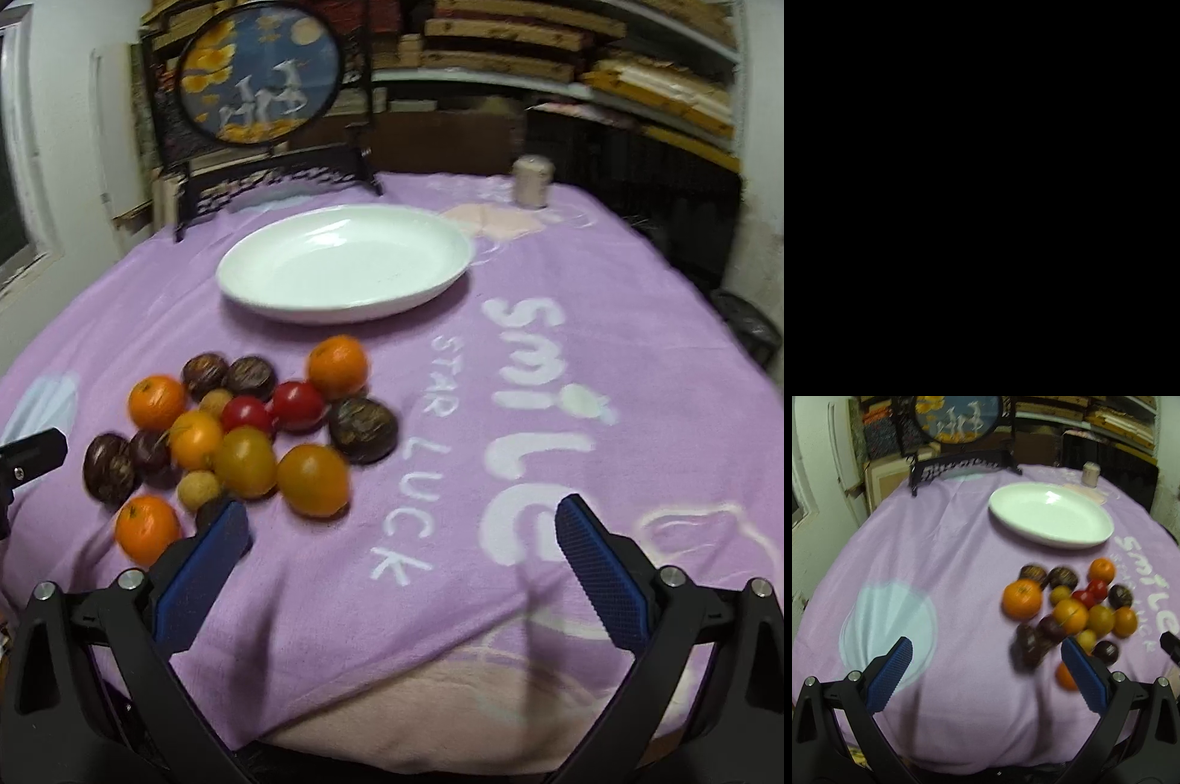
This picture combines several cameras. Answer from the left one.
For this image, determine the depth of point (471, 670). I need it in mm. ~114 millimetres
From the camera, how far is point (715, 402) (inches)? ~8.2 inches
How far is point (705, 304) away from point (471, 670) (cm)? ~44.1 centimetres
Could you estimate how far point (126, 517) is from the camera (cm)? ~14.1 centimetres
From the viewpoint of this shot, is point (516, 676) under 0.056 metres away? no
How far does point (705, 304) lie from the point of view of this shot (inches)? ~12.1 inches
